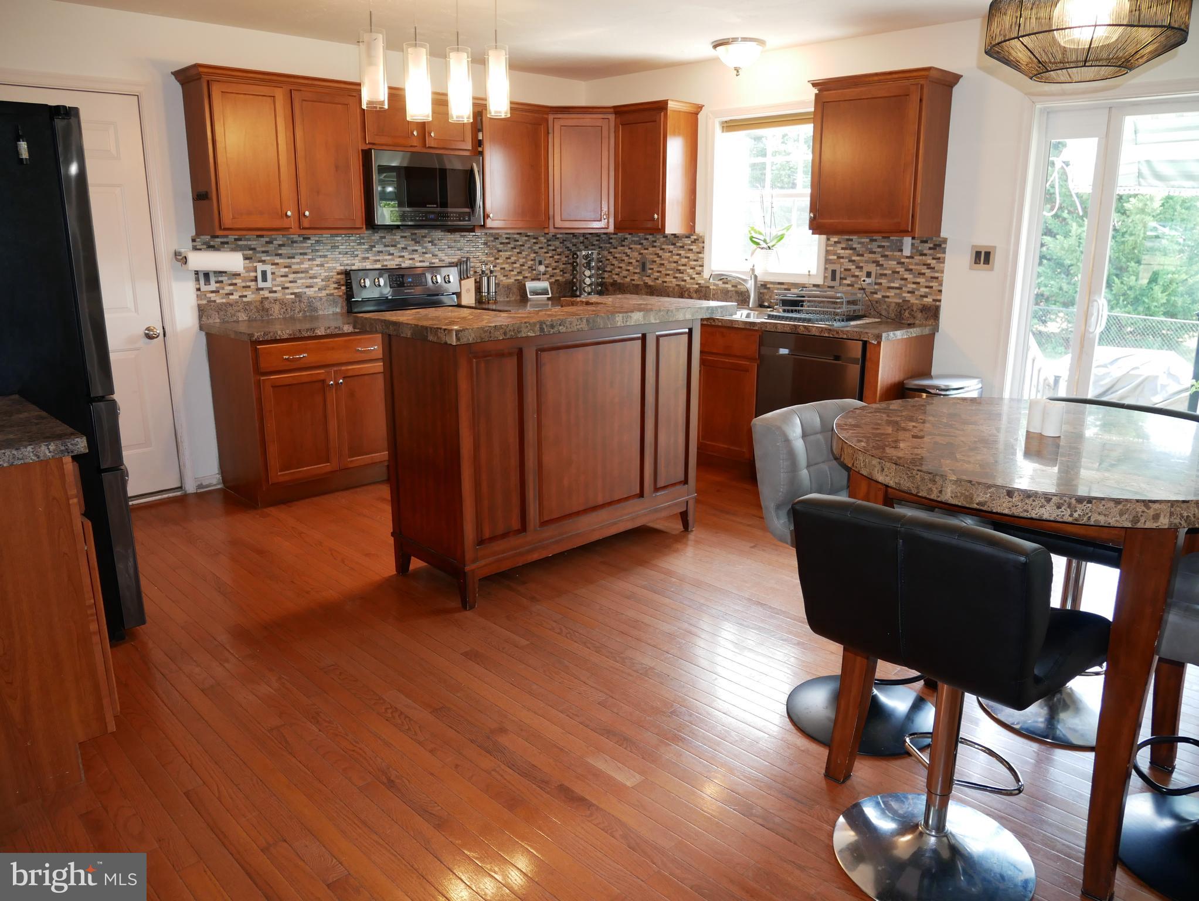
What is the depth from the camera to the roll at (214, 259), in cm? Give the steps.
Opposite edges: (175, 258), (244, 260)
Actual size parallel to the image plane ≈ 35.5 cm
Size in the image = sqrt((244 - 175)^2 + (260 - 258)^2) = 69 px
Focal length ≈ 830 px
Depth = focal length * actual size / size in the image = 830 * 35.5 / 69 = 427.0 cm
